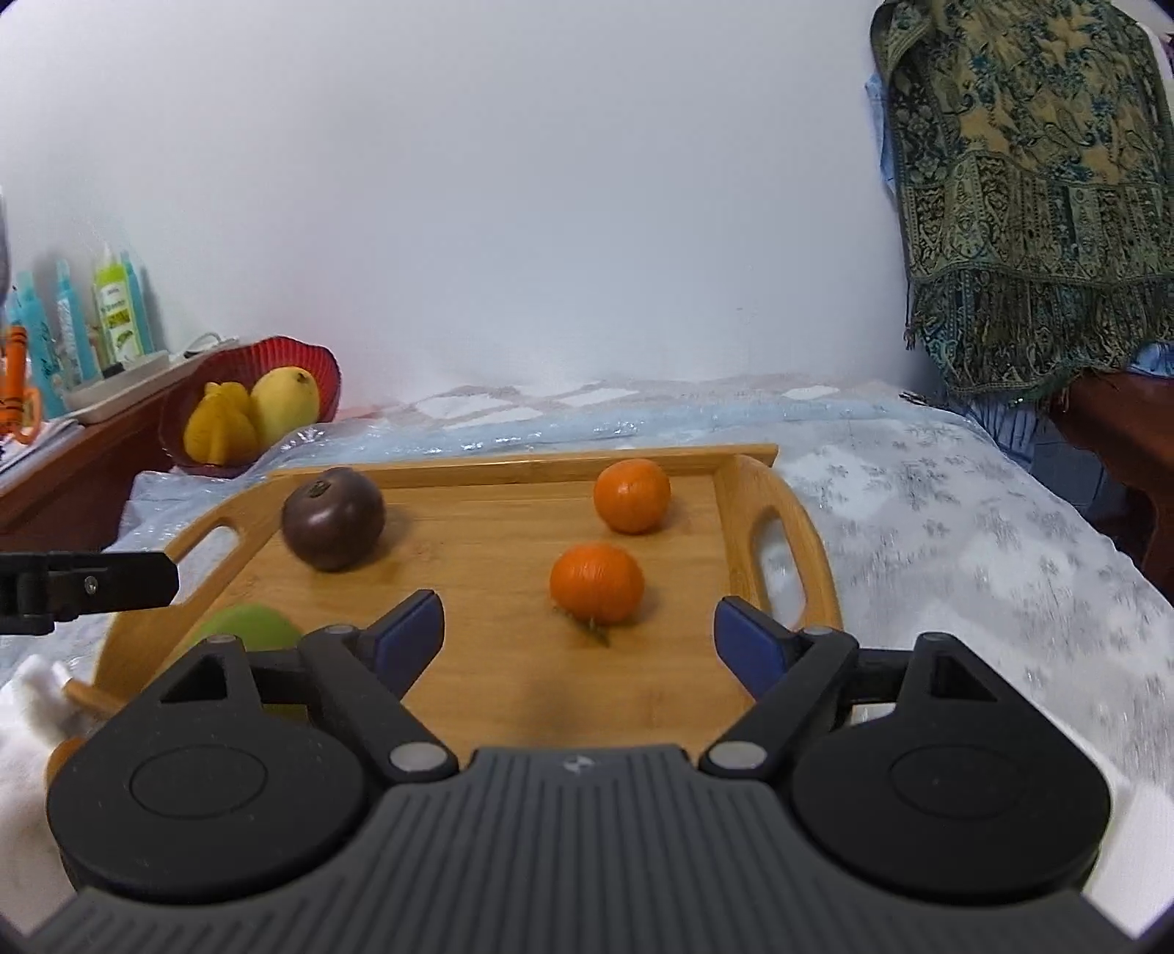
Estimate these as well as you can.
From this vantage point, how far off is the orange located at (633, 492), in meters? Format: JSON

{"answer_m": 0.289}

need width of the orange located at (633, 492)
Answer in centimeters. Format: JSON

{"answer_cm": 4.2}

